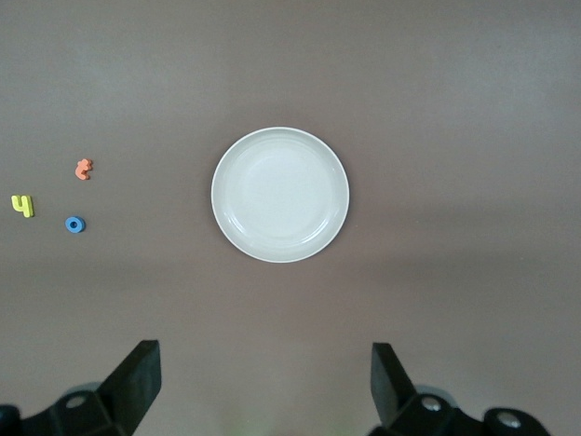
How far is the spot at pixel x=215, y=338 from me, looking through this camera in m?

0.604 metres

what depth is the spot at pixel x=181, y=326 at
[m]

0.600 metres

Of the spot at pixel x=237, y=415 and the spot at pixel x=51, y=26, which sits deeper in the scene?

the spot at pixel x=237, y=415

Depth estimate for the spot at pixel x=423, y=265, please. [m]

0.567 metres

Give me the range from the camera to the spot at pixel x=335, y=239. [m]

0.559 metres

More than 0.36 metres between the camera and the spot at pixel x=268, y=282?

yep

